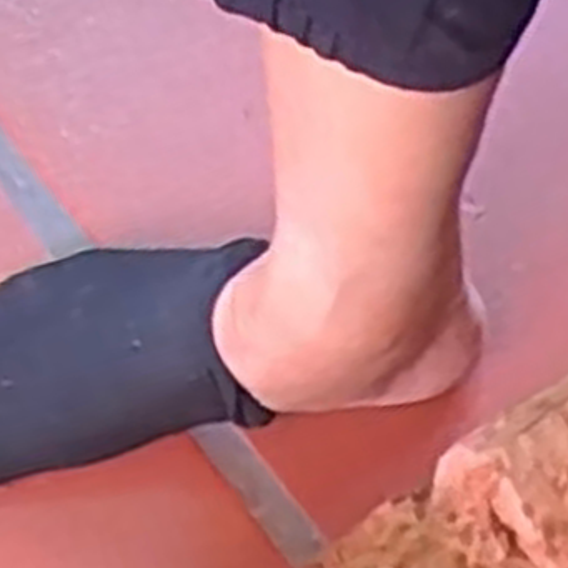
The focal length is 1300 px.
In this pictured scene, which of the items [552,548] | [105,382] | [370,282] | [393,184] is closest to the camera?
[552,548]

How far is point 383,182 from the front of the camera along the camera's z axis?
1.298 feet

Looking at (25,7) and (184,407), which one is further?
(25,7)

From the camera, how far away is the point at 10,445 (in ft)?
1.65

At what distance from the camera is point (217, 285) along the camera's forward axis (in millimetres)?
504

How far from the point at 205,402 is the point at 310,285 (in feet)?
0.25

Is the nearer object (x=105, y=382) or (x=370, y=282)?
(x=370, y=282)

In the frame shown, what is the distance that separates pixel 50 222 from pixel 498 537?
0.35 meters

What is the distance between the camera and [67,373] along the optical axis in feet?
1.65

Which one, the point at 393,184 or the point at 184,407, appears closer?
the point at 393,184

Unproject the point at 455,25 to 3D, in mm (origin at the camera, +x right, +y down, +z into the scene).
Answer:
(40, -61, 309)

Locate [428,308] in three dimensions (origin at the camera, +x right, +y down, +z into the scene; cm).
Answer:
(5.2, 0.9, 47.9)

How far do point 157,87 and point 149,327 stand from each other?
14.3 cm

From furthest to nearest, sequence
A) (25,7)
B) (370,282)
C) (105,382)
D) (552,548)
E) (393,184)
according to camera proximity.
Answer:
(25,7) → (105,382) → (370,282) → (393,184) → (552,548)

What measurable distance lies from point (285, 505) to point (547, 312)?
143mm

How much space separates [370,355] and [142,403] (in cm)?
9.0

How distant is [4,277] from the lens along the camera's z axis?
1.807 feet

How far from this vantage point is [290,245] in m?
0.45

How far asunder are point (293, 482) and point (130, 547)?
7.7 cm

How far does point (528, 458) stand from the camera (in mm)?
246

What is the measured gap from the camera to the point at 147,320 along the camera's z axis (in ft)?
1.65

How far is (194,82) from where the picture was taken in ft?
1.96

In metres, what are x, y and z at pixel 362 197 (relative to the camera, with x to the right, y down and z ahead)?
(0.024, -0.027, 0.403)
